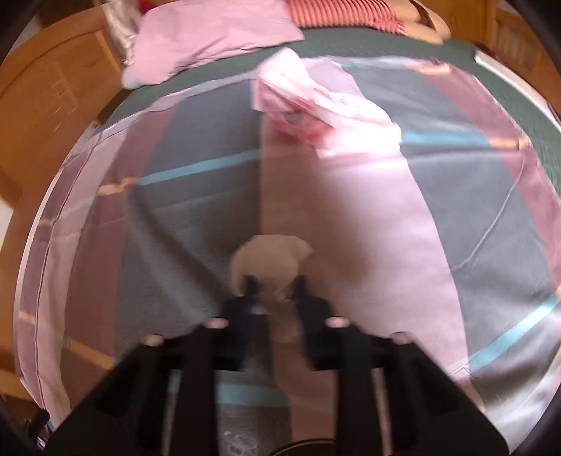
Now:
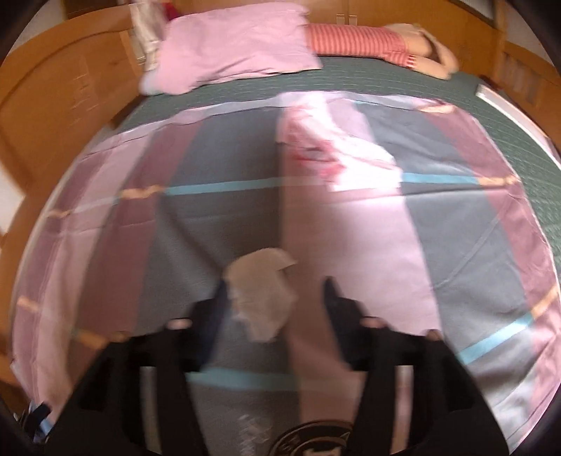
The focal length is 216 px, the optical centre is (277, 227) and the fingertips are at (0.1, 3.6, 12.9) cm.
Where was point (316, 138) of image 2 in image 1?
[294, 97]
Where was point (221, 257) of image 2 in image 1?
[193, 249]
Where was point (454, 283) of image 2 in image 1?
[476, 263]
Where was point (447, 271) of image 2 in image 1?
[466, 249]
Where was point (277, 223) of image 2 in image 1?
[257, 203]
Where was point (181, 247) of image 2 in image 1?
[151, 241]
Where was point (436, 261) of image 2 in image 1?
[452, 237]
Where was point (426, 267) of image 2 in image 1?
[442, 244]
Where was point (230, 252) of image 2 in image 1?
[203, 242]
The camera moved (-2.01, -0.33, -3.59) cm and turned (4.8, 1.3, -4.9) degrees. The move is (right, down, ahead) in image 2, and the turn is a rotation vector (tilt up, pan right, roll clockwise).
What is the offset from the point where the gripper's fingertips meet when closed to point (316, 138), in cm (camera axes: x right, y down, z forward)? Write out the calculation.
Same point in image 1: (294, 97)
Lens distortion: large, but it mostly cancels out here
Without the rotation = (294, 97) rotated by (-4.8, -1.3, 4.9) degrees = (298, 122)
Disparity in x = 298 - 316 = -18 px
Pixels from centre = 298 - 277 = 21 px
Depth = (focal length × move right - pixels from centre × move ahead) / disparity = (216 × (-2.01) - 21 × (-3.59)) / (-18) = (-434.16 - (-75.39)) / (-18) = -358.77 / (-18) = 19.9 cm
Right of the camera ≈ 3.8 cm
Down from the camera ≈ -8.8 cm
Offset = (right, down, depth) - fingertips = (3.8, -8.8, 19.9) - (0.1, 3.6, 12.9) = (3.7, -12.4, 7.0) cm
Between the fingers? no
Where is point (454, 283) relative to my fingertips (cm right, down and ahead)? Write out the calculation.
Same point in image 1: (476, 263)
Lens distortion: too large to triangulate
Depth by eye ≈ 14.5 cm
Right of the camera ≈ 16.4 cm
Down from the camera ≈ 5.2 cm
Offset = (right, down, depth) - fingertips = (16.4, 5.2, 14.5) - (0.1, 3.6, 12.9) = (16.3, 1.6, 1.6) cm
Between the fingers? no
